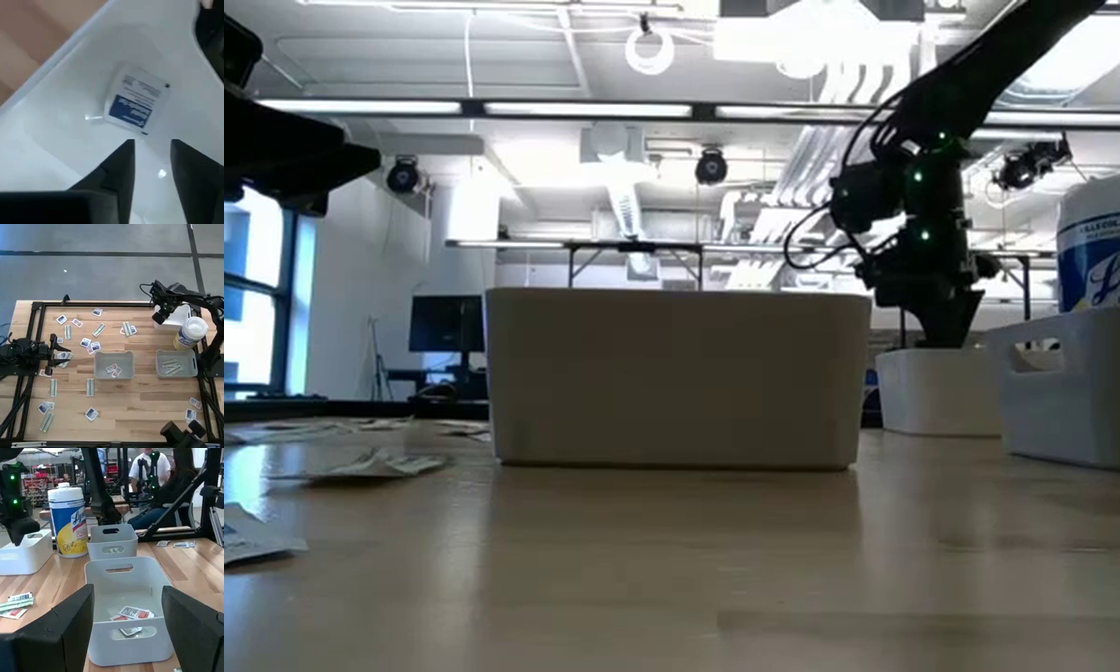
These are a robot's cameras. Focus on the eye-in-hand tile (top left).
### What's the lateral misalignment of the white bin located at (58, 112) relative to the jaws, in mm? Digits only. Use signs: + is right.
-75

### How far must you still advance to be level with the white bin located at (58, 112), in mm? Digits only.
59

